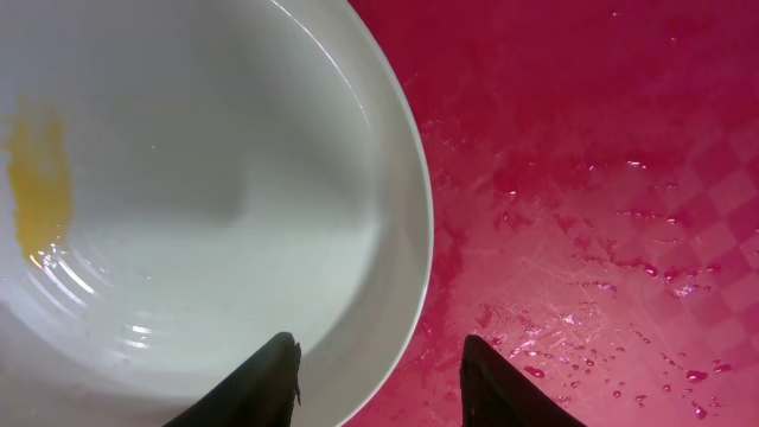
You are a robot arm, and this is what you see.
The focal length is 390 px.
how far sideways is the white plate located at (252, 230) from the tool tip
Report lengths in centimetres. A rough figure will do.

About 4 centimetres left, I think.

Approach-axis distance from fingertips to the white plate located at (252, 230), please. Report lengths in centimetres. A rough figure will do.

Around 5 centimetres forward.

Gripper frame: the white plate located at (252, 230)'s up/down offset from the tool axis, in centimetres? A rough figure will do.

1 centimetre up relative to the gripper axis.

